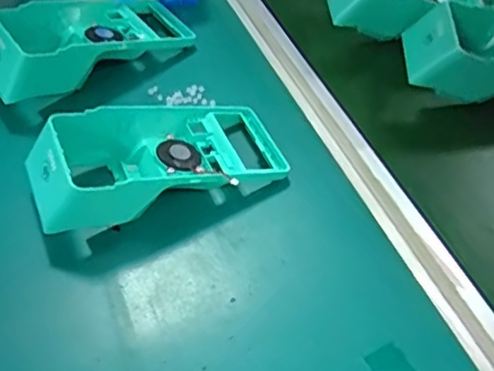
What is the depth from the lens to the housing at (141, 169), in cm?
41.6
